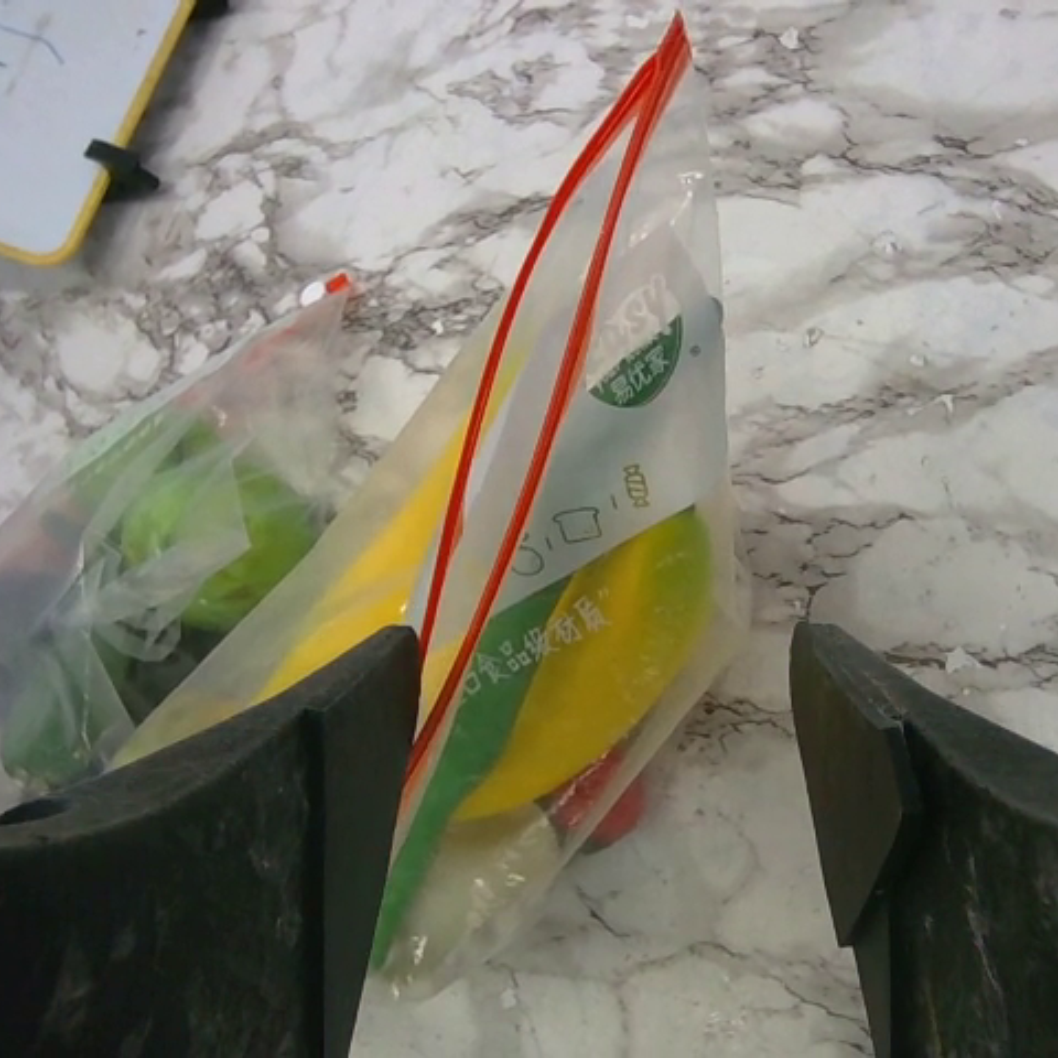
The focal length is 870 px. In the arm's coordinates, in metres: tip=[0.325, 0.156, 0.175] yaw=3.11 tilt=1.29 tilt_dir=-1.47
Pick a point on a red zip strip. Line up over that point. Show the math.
Red zip strip: at (671, 60)
Where the gripper would land: (817, 753)
Offset right in the picture ≈ 0.030 m (as if seen from straight overhead; perspective puts the point's pixel left of the landing spot)
Offset up in the picture ≈ 0.081 m
Picture right, in the arm's axes = (cos(yaw), sin(yaw)) = (cos(3.11), sin(3.11)) = (-1.000, 0.032)
Picture up, in the arm's axes = (-sin(yaw), cos(yaw)) = (-0.032, -1.000)
Move = offset right × picture right + offset up × picture up = 0.030 × (-1.000, 0.032) + 0.081 × (-0.032, -1.000) = (-0.033, -0.080) m
New position = tip + move = (0.325, 0.156) + (-0.033, -0.080) = (0.292, 0.076) m
Length of the move = √((-0.033)² + (-0.080)²) = 0.087 m
Already lined up (within 0.02 m)? 0.087 ≥ 0.02, so no
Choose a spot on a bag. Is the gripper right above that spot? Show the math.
Bag: at (170, 519)
Where the gripper would land: (817, 753)
Offset right in the picture ≈ -0.194 m
Offset up in the picture ≈ 0.080 m
Picture right, in the arm's axes = (cos(yaw), sin(yaw)) = (cos(3.11), sin(3.11)) = (-1.000, 0.032)
Picture up, in the arm's axes = (-sin(yaw), cos(yaw)) = (-0.032, -1.000)
Move = offset right × picture right + offset up × picture up = -0.194 × (-1.000, 0.032) + 0.080 × (-0.032, -1.000) = (0.191, -0.086) m
New position = tip + move = (0.325, 0.156) + (0.191, -0.086) = (0.516, 0.070) m
Length of the move = √(0.191² + (-0.086)²) = 0.209 m
Lined up (within 0.02 m)? 0.209 ≥ 0.02, so no
